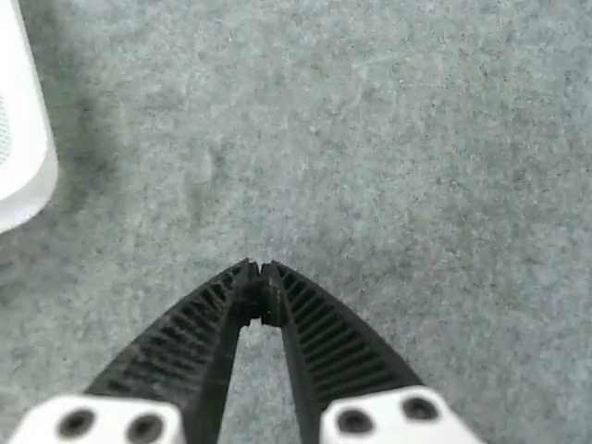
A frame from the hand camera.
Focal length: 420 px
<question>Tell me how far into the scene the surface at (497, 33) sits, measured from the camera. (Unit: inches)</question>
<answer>7.5 inches</answer>
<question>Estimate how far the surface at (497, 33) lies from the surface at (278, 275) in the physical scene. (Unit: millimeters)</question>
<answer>154 millimeters</answer>
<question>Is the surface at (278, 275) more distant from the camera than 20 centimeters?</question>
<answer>No</answer>
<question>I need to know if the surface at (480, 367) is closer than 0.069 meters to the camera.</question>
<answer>No</answer>
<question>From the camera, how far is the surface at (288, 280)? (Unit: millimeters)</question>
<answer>124 millimeters</answer>
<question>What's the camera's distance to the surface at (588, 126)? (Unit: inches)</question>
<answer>7.1 inches</answer>
